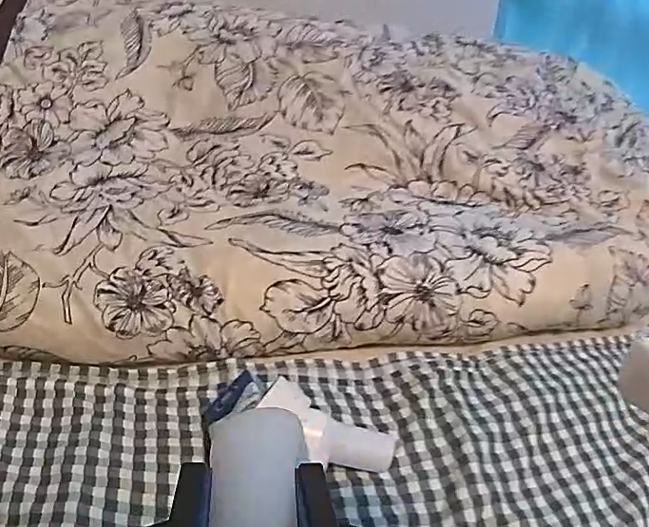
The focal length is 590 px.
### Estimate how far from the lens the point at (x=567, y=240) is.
That's 63 cm.

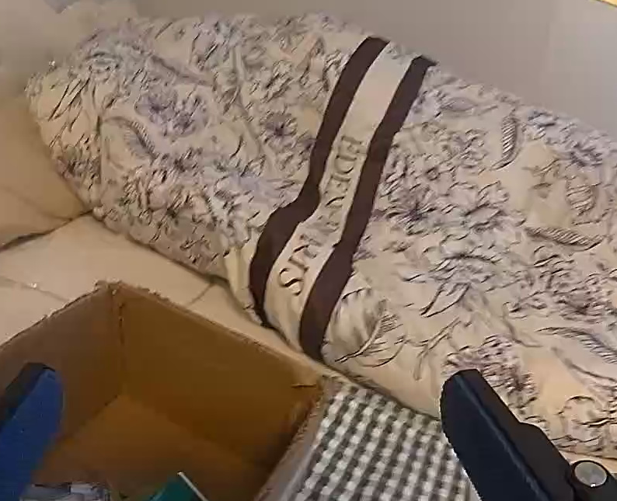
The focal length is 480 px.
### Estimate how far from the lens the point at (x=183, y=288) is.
That's 68 cm.

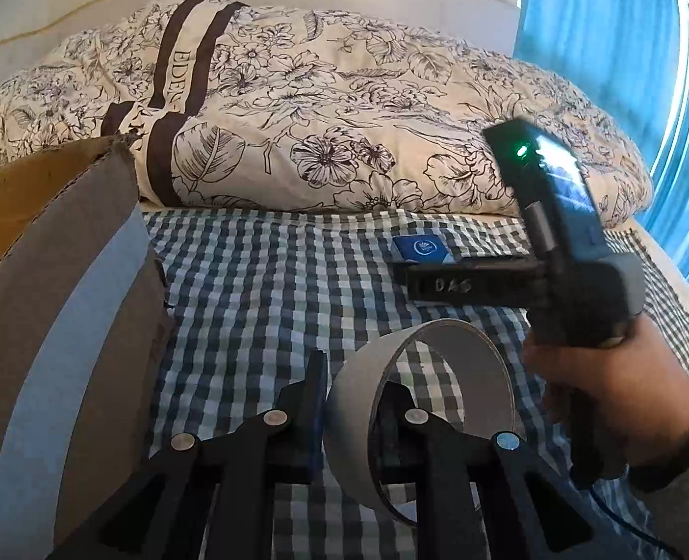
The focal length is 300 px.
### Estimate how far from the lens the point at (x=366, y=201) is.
That's 32 cm.

